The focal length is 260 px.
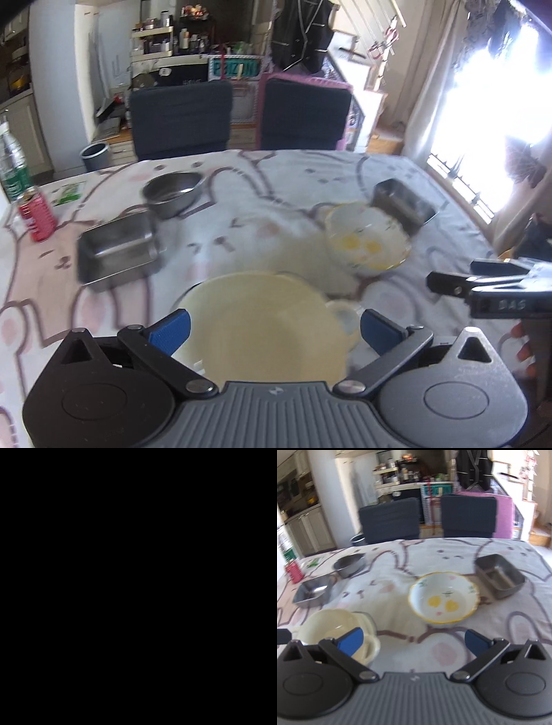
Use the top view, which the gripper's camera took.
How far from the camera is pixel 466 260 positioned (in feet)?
1.485

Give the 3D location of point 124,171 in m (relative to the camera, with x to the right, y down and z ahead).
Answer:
(-0.345, -0.185, 0.501)

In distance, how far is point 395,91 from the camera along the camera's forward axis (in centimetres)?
238.0

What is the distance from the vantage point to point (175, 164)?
0.536m

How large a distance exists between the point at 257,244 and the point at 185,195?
0.147 m

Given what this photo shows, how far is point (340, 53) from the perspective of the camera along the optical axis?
5.189 feet

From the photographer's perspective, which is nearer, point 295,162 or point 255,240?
point 255,240

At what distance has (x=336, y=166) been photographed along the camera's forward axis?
0.612 m

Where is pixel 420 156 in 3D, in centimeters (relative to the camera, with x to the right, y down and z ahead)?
(165.8, -108.0, 245.3)

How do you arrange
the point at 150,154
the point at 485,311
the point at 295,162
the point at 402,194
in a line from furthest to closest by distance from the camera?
the point at 150,154
the point at 295,162
the point at 402,194
the point at 485,311

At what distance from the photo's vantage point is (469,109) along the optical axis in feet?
6.006

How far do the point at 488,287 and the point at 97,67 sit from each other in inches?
103.39

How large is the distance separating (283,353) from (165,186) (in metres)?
0.353

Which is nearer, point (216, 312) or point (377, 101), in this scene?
point (216, 312)

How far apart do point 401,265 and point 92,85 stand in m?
2.461

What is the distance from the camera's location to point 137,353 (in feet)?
0.233

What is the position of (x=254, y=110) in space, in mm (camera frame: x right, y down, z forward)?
(-162, -1157, 1881)

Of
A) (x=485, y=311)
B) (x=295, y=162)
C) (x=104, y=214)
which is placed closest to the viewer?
(x=485, y=311)

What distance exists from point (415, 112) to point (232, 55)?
79.38 inches

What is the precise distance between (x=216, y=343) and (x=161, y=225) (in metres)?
0.235

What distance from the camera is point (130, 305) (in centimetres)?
30.6

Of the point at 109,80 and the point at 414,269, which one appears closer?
the point at 414,269

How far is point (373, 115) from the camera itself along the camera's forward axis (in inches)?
84.75
